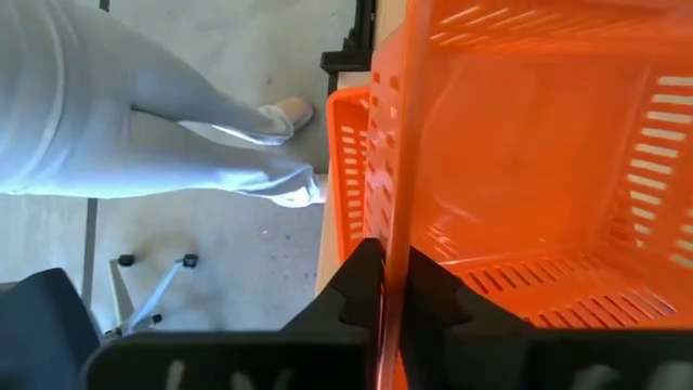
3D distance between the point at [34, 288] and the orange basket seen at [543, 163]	983 mm.
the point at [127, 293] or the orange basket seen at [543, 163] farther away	The point at [127, 293].
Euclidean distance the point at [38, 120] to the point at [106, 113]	86 mm.
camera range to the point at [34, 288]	753 mm.
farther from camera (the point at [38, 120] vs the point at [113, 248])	The point at [113, 248].
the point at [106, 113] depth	479 mm.
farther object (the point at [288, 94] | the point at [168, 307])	The point at [168, 307].
